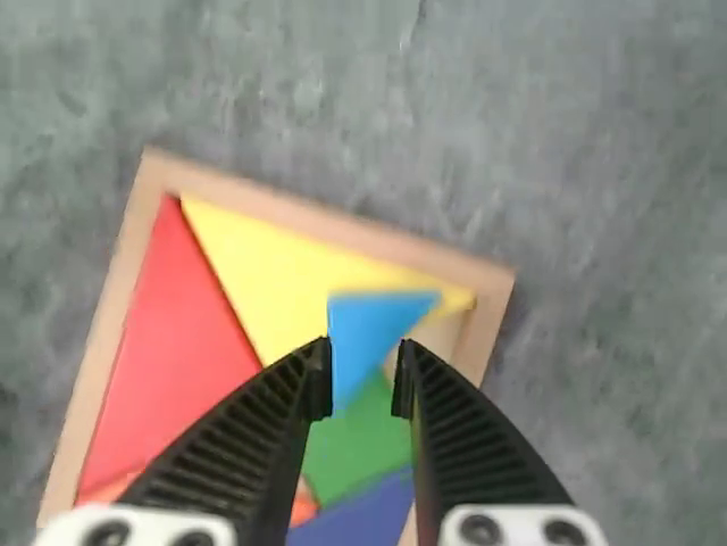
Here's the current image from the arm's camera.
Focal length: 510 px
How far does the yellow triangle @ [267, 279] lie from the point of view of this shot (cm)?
15.9
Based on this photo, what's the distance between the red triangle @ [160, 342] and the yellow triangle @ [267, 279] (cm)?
3.8
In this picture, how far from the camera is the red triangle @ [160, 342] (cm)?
15.9
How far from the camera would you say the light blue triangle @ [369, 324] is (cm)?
16.0
